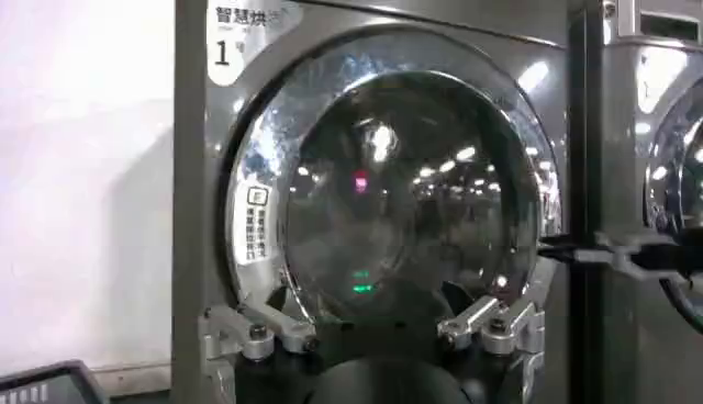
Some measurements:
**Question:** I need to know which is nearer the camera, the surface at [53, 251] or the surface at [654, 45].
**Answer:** the surface at [654, 45]

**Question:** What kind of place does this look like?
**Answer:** It looks like a laundry area with large metal machines standing next to a white wall.

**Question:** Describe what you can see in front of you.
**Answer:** A large grey machine with a round, shiny glass door fills most of the view, with Chinese text and the number 1 on a white label at its top left. A similar machine is partly visible on the right, and a white wall is on the left. Metal and black gripper parts show at the bottom, and another dark gripper reaches in from the right.

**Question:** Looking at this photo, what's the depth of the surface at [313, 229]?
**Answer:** 54.3 cm

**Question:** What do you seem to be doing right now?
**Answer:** I seem to be reaching a gripper toward the right edge of the machine's round door, probably to open it.

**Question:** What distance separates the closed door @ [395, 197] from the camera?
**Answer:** 58.1 cm

